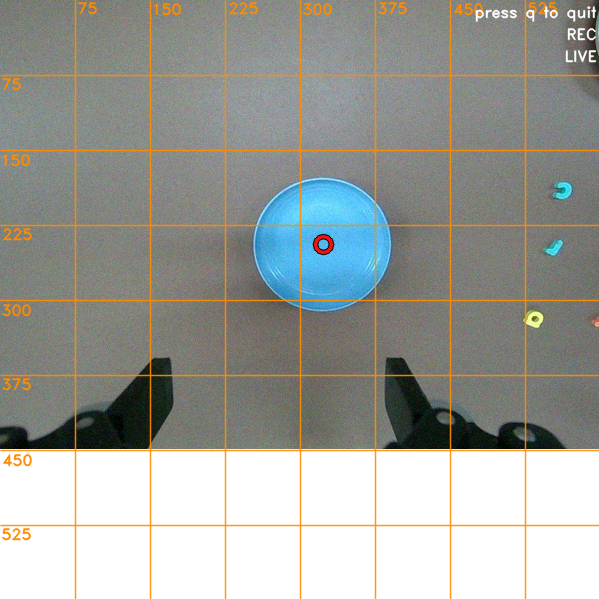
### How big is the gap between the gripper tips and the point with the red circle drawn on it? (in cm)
37.7 centimeters from the fingertips.

